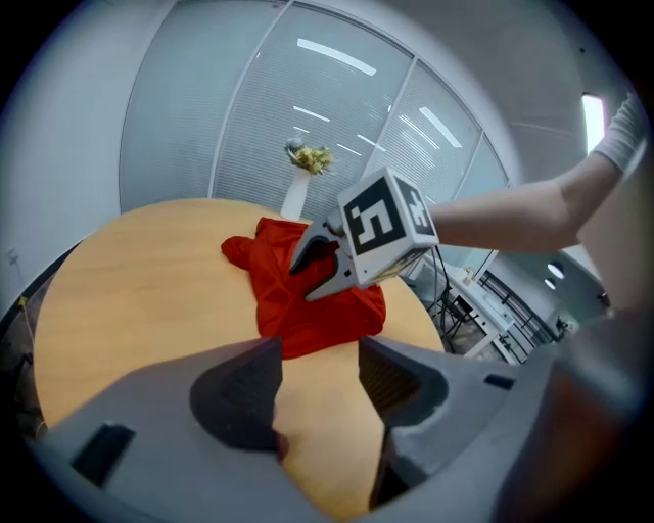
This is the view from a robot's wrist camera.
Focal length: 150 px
Which is nearer to us in this shot, the spot at pixel x=386, y=144 or the spot at pixel x=220, y=201? -> the spot at pixel x=220, y=201
Can you measure the spot at pixel x=409, y=171 to the spot at pixel x=188, y=303? -> approximately 158.8 centimetres
depth from camera for the spot at pixel x=188, y=303 -> approximately 18.1 centimetres
Calculate the distance from the spot at pixel x=386, y=144 to the spot at pixel x=357, y=358. -> approximately 140.2 centimetres
What's the straight distance from the spot at pixel x=267, y=376 over to the spot at pixel x=298, y=340? -> approximately 14.3 centimetres
Looking at this photo, what's the depth of the spot at pixel x=409, y=171? -> approximately 113.6 centimetres
